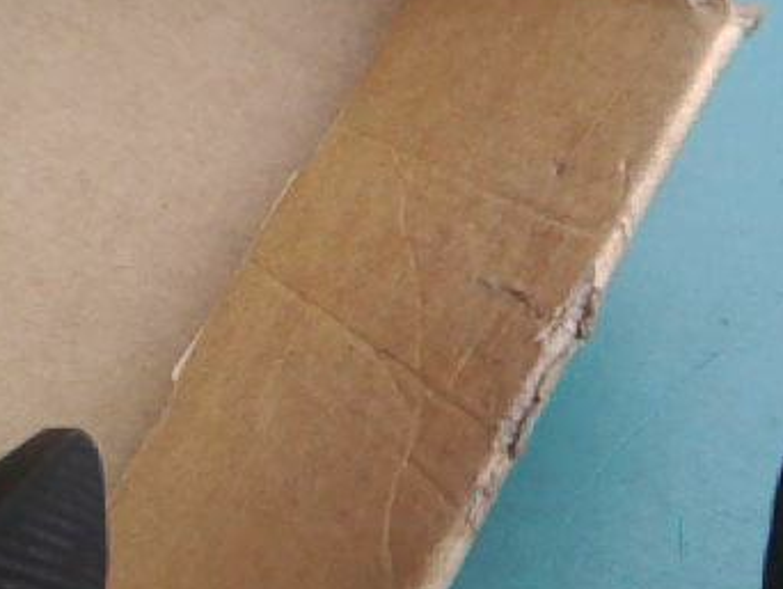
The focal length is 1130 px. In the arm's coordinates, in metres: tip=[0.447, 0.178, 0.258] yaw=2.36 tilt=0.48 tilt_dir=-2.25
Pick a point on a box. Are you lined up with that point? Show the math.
Box: pixel (207, 92)
Spot straight below the gripper: (460, 421)
Offset right in the picture ≈ -0.066 m
Offset up in the picture ≈ 0.082 m
Picture right, in the arm's axes = (cos(yaw), sin(yaw)) = (cos(2.36), sin(2.36)) = (-0.710, 0.704)
Picture up, in the arm's axes = (-sin(yaw), cos(yaw)) = (-0.704, -0.710)
Move = offset right × picture right + offset up × picture up = -0.066 × (-0.710, 0.704) + 0.082 × (-0.704, -0.710) = (-0.011, -0.105) m
New position = tip + move = (0.447, 0.178) + (-0.011, -0.105) = (0.436, 0.073) m
Distance to move = √((-0.011)² + (-0.105)²) = 0.106 m
Lined up (within 0.02 m)? 0.106 ≥ 0.02, so no
